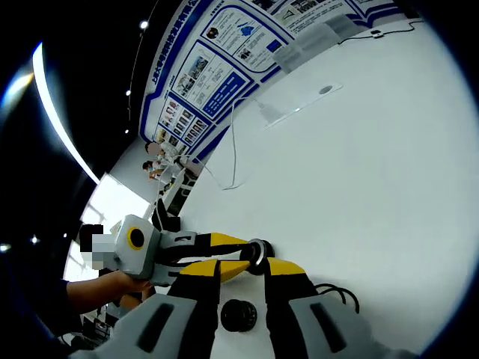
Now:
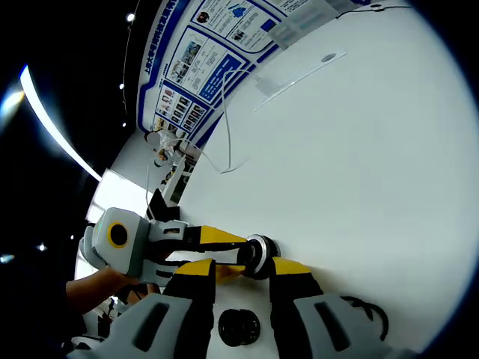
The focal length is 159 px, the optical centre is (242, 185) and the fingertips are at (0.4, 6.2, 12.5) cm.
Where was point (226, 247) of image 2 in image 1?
[231, 251]
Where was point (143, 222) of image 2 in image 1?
[155, 231]
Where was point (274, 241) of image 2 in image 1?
[271, 244]
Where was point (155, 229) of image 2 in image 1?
[166, 238]
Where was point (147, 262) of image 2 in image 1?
[158, 266]
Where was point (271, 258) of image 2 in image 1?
[267, 258]
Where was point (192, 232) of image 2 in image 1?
[202, 238]
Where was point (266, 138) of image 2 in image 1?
[268, 162]
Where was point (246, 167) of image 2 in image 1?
[249, 183]
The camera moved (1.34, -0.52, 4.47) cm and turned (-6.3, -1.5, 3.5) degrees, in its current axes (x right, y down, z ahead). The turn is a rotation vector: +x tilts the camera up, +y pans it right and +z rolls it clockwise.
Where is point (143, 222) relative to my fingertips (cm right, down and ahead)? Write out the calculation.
Match in image 1: (155, 231)
Lens distortion: too large to triangulate
Estimated depth ≈ 14.8 cm
Right of the camera ≈ -11.0 cm
Down from the camera ≈ 4.1 cm
From the fingertips = (right, down, depth) - fingertips = (-11.0, 4.1, 14.8) - (0.4, 6.2, 12.5) = (-11.4, -2.1, 2.3) cm
Between the fingers? no
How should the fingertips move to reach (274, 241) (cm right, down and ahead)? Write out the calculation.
Match in image 1: (271, 244)
Lens distortion: small
Without the rotation = (271, 244) rotated by (6.3, 1.5, -3.5) degrees = (277, 223)
Disparity in y = 223 - 241 = -18 px
Pixels from centre = 223 - 185 = 38 px
Depth = (focal length · move down - pixels from centre · move ahead) / disparity = (159 · (-0.52) - 38 · 4.47) / (-18) = (-82.68 - 169.86) / (-18) = -252.54 / (-18) = 14.0 cm
Right of the camera ≈ 3.0 cm
Down from the camera ≈ 5.4 cm
From the fingertips = (right, down, depth) - fingertips = (3.0, 5.4, 14.0) - (0.4, 6.2, 12.5) = (2.6, -0.8, 1.5) cm
Between the fingers? no
